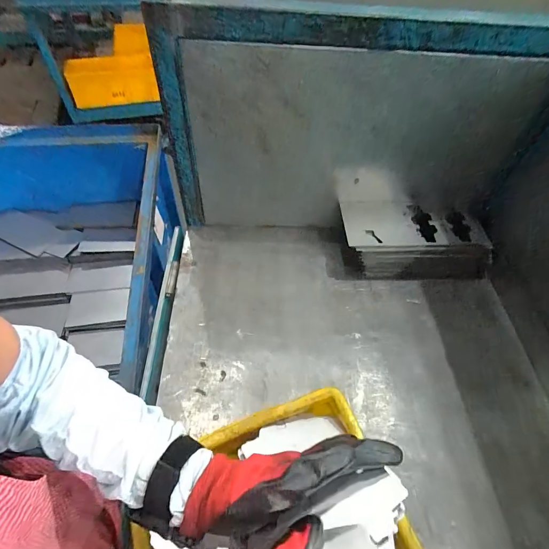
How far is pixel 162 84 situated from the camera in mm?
509

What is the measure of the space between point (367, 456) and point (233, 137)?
0.520m

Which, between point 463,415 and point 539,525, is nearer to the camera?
point 539,525

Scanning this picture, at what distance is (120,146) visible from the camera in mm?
1152

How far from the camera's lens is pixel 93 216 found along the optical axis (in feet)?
4.083

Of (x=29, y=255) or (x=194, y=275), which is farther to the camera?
(x=29, y=255)

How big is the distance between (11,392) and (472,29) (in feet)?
2.177

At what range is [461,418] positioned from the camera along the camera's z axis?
1.811 feet

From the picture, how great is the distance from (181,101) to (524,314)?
2.381 ft

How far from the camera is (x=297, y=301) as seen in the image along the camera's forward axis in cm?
65.7

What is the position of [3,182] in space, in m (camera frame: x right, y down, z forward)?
(-1.005, -0.339, 1.242)

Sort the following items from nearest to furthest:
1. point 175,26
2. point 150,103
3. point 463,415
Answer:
point 175,26
point 463,415
point 150,103

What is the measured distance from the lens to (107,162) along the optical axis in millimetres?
1201

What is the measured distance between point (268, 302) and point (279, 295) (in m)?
0.027

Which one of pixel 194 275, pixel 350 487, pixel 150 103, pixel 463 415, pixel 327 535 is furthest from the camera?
pixel 150 103

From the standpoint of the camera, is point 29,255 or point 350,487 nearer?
point 350,487

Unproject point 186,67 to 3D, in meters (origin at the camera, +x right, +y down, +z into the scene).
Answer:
(-0.128, -0.301, 0.487)

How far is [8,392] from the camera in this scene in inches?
10.50

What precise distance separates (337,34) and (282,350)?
1.623 ft

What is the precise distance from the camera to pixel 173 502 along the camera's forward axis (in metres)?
0.258

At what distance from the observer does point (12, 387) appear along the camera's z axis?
26.7 cm

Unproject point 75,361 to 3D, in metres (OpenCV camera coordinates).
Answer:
(-0.190, 0.083, 0.319)

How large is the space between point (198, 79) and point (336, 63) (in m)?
0.205
